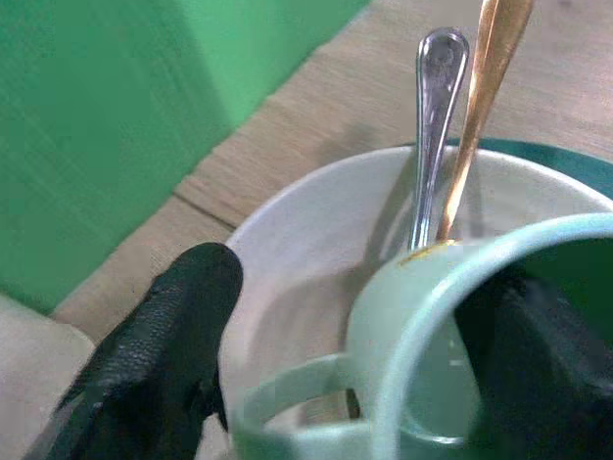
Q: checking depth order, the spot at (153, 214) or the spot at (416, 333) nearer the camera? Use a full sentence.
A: Measured from the camera, the closer of the spot at (153, 214) and the spot at (416, 333) is the spot at (416, 333).
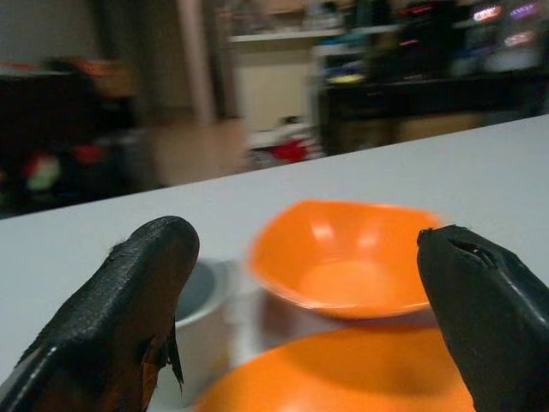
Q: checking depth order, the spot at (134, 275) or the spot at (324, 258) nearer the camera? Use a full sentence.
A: Measured from the camera, the closer of the spot at (134, 275) and the spot at (324, 258) is the spot at (134, 275).
